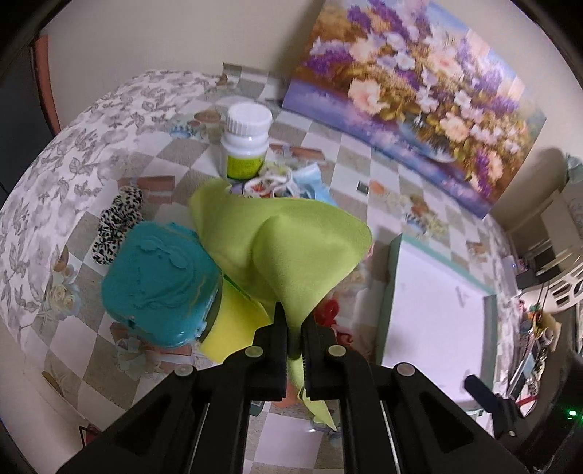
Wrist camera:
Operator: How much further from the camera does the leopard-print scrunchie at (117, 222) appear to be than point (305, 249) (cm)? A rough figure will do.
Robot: 8
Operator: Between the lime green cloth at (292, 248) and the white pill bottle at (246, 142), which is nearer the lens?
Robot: lime green cloth
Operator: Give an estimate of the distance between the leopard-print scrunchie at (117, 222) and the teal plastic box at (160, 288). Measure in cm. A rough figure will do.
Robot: 14
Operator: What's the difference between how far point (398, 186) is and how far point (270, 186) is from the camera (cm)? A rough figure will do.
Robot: 15
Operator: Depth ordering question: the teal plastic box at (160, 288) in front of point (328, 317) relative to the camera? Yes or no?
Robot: yes
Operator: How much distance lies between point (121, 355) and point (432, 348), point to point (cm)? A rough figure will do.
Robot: 39
